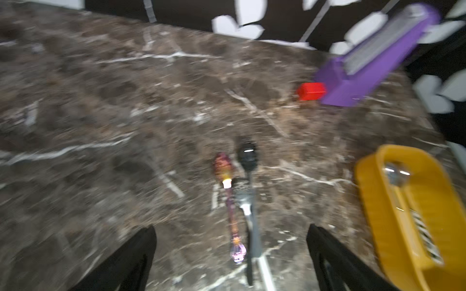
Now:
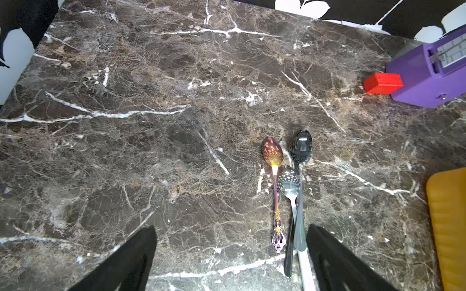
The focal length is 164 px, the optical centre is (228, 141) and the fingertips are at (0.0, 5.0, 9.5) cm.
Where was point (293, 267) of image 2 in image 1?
[254, 275]
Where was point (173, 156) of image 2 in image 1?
[120, 189]
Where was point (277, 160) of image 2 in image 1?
[229, 173]
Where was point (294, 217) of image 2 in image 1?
[249, 225]
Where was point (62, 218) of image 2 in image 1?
out of view
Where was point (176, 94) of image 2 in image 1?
[119, 123]
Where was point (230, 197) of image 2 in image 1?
[185, 220]
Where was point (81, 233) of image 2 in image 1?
out of view
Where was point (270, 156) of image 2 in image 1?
[221, 170]
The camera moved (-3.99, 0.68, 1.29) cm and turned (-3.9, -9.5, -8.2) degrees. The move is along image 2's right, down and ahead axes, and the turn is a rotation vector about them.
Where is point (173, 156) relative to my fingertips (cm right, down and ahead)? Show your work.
Match in image 1: (120, 189)
Lens distortion: small
Without the rotation = (120, 189) rotated by (3.9, 9.5, 8.2) degrees = (152, 161)
Shift in x = 152 − 173 = -21 px
Pixels from centre = 152 − 228 = -76 px
Depth = (focal length × move right − pixels from centre × move ahead) ÷ shift = (164 × (-3.99) − (-76) × 1.29) ÷ (-21) = (-654.36 − (-98.04)) ÷ (-21) = -556.32 ÷ (-21) = 26.5 cm
Right of the camera = (x − centre x) × depth ÷ focal length = (173 − 228) × 26.5 ÷ 164 = -8.9 cm
Down from the camera = (y − centre y) × depth ÷ focal length = (156 − 141) × 26.5 ÷ 164 = 2.4 cm
Offset = (right, down, depth) − fingertips = (-8.9, 2.4, 26.5) − (0.0, 5.0, 9.5) = (-8.9, -2.6, 17.0) cm
Would closing now pinch that exact spot? no
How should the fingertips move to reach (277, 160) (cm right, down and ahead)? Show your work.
Match in image 1: (229, 173)
Lens distortion: small
Without the rotation = (229, 173) rotated by (3.9, 9.5, 8.2) degrees = (252, 164)
Shift in x = 252 − 277 = -25 px
Pixels from centre = 252 − 228 = 24 px
Depth = (focal length × move right − pixels from centre × move ahead) ÷ shift = (164 × (-3.99) − 24 × 1.29) ÷ (-25) = (-654.36 − 30.96) ÷ (-25) = -685.32 ÷ (-25) = 27.4 cm
Right of the camera ≈ 8.1 cm
Down from the camera ≈ 3.0 cm
Offset = (right, down, depth) − fingertips = (8.1, 3.0, 27.4) − (0.0, 5.0, 9.5) = (8.1, -2.0, 17.9) cm
Would closing now pinch that exact spot? no
